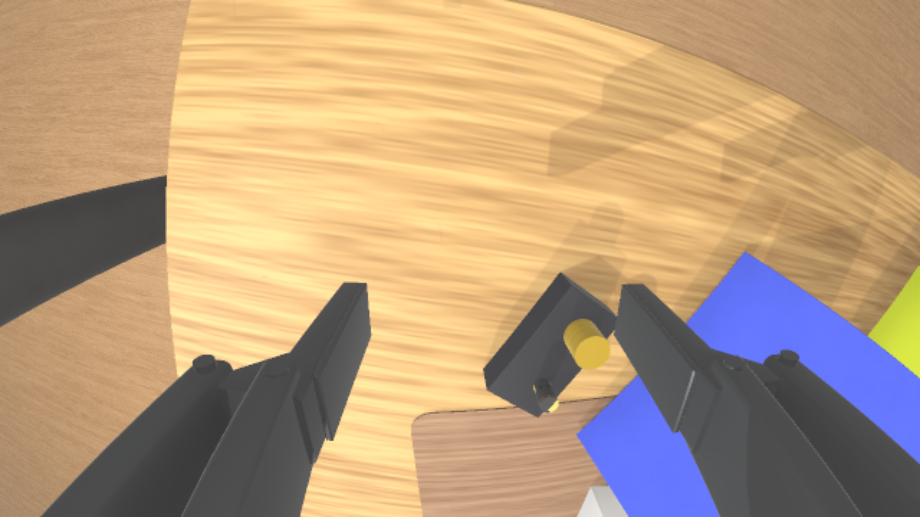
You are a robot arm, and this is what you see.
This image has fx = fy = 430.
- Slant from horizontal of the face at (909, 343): 90 deg
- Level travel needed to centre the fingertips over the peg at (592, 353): 6 cm
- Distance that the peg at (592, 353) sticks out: 2 cm
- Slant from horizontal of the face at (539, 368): 0 deg
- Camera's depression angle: 74 deg
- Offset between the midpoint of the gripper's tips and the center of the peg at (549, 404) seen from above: 7 cm
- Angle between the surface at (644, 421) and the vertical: 18 deg
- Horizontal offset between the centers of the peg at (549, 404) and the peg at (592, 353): 3 cm
